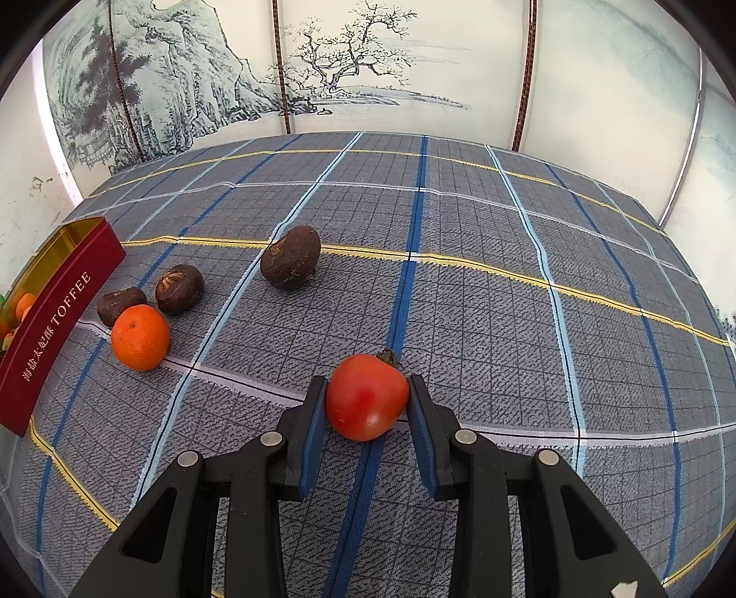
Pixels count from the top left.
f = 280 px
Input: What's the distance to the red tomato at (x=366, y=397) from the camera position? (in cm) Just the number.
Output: 9.8
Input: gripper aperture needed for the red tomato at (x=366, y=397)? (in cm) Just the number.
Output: 2.9
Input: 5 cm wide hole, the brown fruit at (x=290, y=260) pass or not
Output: yes
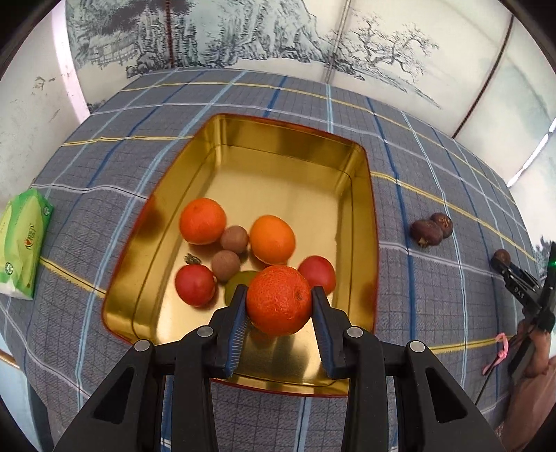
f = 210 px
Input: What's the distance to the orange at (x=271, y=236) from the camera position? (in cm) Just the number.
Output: 15.7
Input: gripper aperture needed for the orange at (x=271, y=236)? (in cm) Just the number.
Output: 3.7
